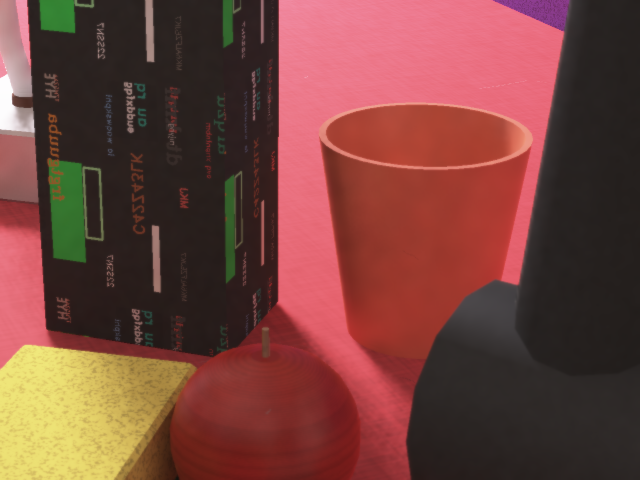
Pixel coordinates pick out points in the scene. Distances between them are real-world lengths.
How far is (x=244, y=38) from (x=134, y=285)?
116 mm

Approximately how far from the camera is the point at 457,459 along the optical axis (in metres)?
0.371

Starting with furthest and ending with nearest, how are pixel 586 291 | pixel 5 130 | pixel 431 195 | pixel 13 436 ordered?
pixel 5 130
pixel 431 195
pixel 13 436
pixel 586 291

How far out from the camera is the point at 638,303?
352 mm

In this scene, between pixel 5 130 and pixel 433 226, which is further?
pixel 5 130

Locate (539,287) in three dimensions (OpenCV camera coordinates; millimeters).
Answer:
(50, 11, 364)

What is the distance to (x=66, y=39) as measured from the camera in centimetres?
64.8

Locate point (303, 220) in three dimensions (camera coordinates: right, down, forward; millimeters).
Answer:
(-9, -10, 830)

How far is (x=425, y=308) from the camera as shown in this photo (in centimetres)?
66.8

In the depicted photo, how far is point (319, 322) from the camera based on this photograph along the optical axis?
0.714 metres

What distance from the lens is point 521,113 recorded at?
1.007 m

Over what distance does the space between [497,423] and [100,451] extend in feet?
0.656

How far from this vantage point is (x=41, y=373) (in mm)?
578

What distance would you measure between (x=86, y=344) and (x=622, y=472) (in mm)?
383

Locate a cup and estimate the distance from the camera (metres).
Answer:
[419, 214], 0.646 metres

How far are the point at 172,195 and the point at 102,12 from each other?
3.12 inches

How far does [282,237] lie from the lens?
808mm
